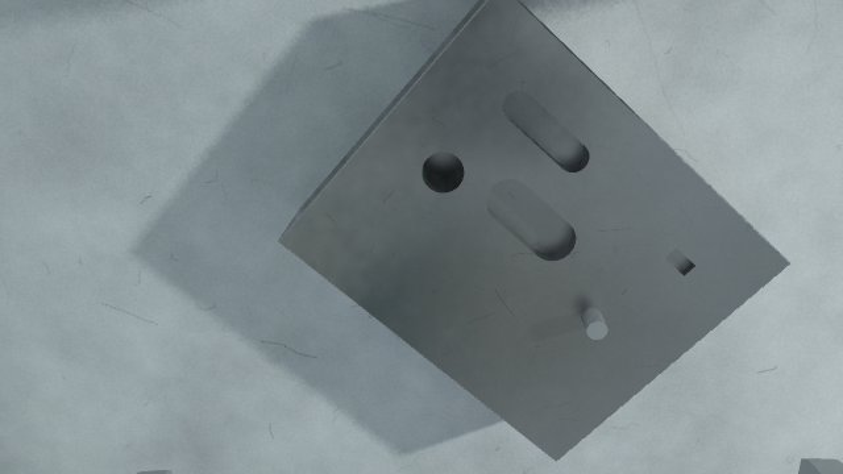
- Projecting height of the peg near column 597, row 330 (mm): 10
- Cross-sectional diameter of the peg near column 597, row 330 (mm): 7
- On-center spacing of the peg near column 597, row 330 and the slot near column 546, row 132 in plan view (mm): 67
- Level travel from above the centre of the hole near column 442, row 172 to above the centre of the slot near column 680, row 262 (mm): 85
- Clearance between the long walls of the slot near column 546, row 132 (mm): 10
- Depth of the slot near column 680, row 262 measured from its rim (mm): 3
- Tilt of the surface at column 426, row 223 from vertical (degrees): 90
